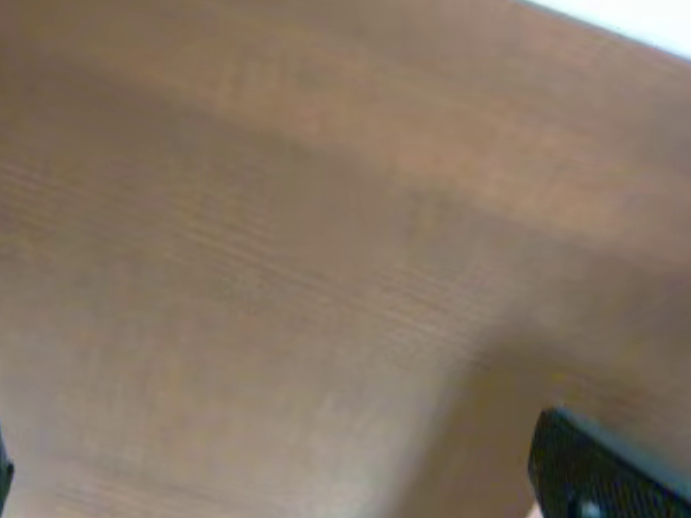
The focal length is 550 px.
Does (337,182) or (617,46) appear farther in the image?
(617,46)

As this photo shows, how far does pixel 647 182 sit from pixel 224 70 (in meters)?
0.284

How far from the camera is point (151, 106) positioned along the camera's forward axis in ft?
1.090

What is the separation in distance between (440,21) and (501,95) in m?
0.062

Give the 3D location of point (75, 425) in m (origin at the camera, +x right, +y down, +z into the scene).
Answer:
(-0.168, 0.104, 0.326)

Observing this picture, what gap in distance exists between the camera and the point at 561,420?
3.67 inches

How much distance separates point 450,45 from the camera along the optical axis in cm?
36.3

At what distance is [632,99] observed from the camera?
382 millimetres

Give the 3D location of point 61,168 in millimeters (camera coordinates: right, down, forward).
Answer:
(-177, -56, 324)

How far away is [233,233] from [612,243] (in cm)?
24.5

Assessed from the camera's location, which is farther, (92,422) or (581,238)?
(581,238)

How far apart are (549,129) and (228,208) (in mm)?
213

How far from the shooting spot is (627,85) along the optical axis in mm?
382

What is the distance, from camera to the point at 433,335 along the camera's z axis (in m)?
0.362

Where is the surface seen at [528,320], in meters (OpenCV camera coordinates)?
(0.116, 0.039, 0.372)

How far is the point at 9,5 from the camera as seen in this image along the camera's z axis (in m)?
0.317

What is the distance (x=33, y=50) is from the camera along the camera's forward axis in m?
0.320

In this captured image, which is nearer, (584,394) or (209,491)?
(209,491)

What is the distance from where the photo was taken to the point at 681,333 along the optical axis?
38.9cm

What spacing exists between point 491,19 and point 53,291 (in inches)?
12.97

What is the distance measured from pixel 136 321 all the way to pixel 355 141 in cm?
17.9
